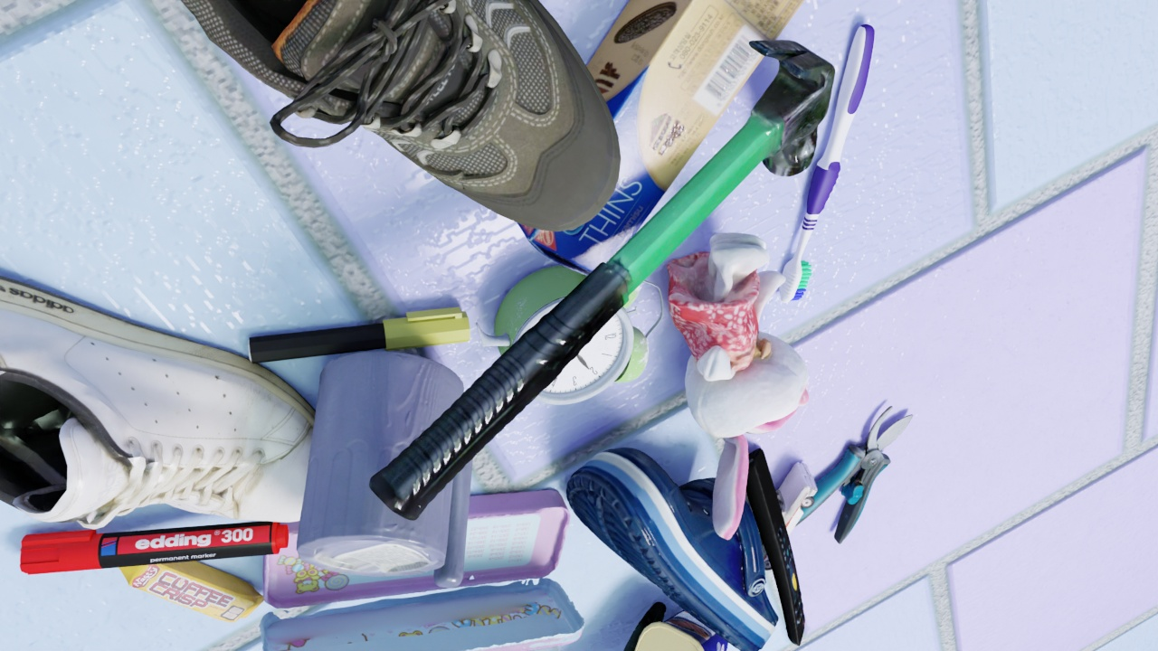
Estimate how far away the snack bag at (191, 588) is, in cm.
53.6
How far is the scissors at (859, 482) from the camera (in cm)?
71.6
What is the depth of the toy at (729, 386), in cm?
54.6
